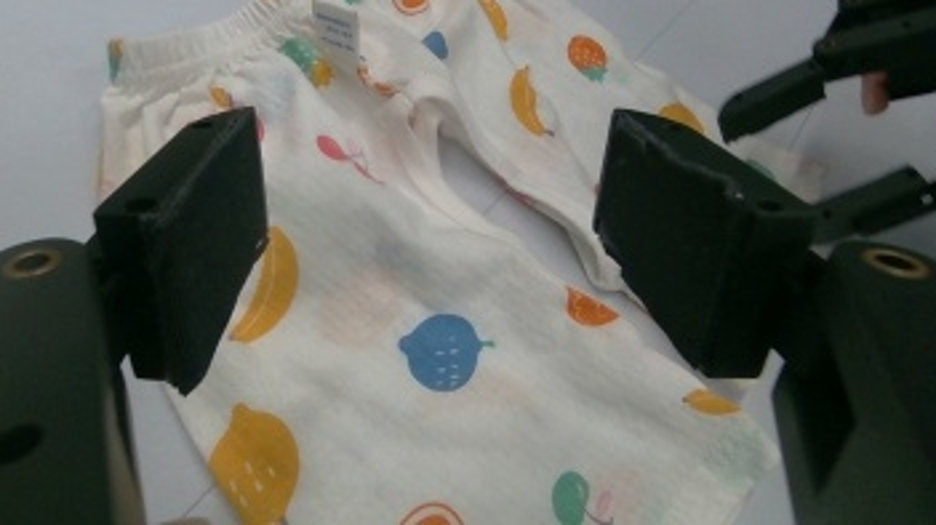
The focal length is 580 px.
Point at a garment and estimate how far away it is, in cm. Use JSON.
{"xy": [433, 387], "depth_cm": 19.7}
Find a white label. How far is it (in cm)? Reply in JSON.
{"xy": [337, 19], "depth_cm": 26.2}
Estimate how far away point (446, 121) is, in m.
0.260
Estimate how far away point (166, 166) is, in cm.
8.8
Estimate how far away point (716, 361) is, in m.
0.086
